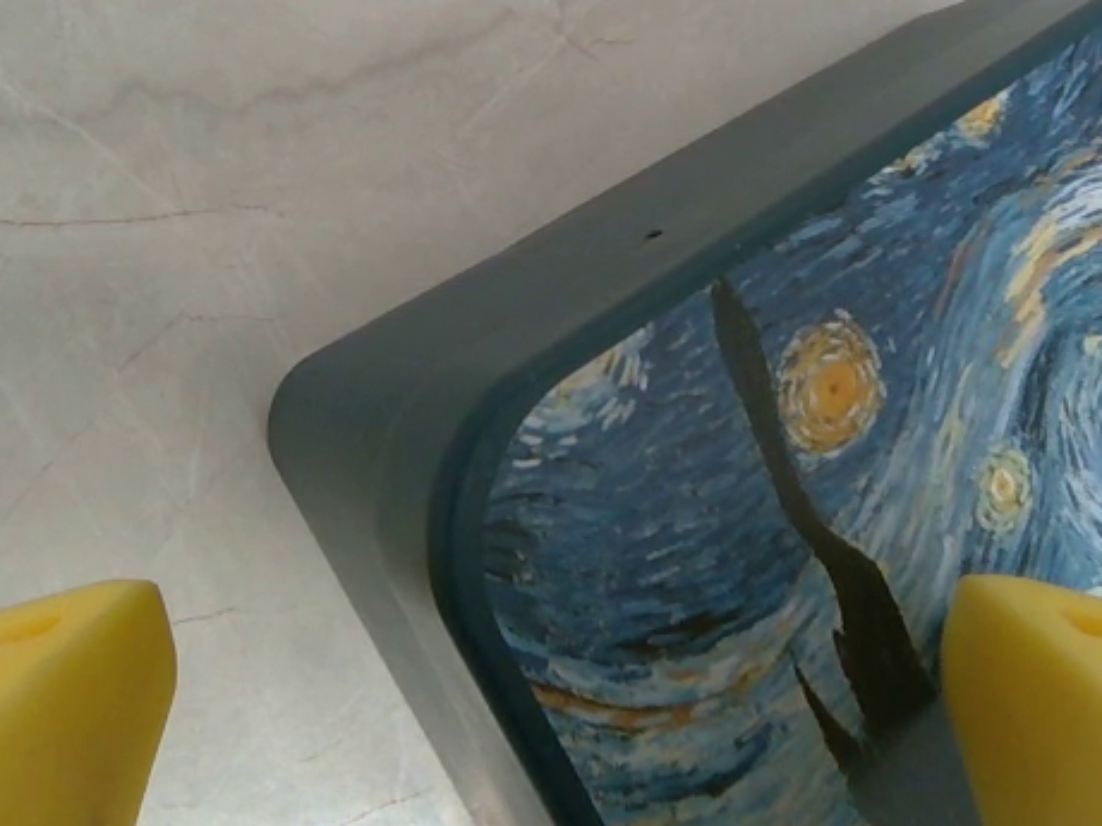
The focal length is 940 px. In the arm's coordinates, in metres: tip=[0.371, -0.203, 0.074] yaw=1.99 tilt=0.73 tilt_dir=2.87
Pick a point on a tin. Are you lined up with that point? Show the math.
Tin: pixel (516, 348)
Spot straight below the gripper: (554, 631)
Error right in the image ≈ -0.011 m
Error up in the image ≈ 0.028 m
Image right, in the arm's axes = (cos(yaw), sin(yaw)) = (cos(1.99), sin(1.99)) = (-0.407, 0.913)
Image up, in the arm's axes = (-sin(yaw), cos(yaw)) = (-0.913, -0.407)
Move = error right × image right + error up × image up = -0.011 × (-0.407, 0.913) + 0.028 × (-0.913, -0.407) = (-0.021, -0.021) m
Target = tip + move = (0.371, -0.203) + (-0.021, -0.021) = (0.350, -0.224) m
Length of the move = √((-0.021)² + (-0.021)²) = 0.030 m
Lined up (within 0.02 m)? 0.030 ≥ 0.02, so no
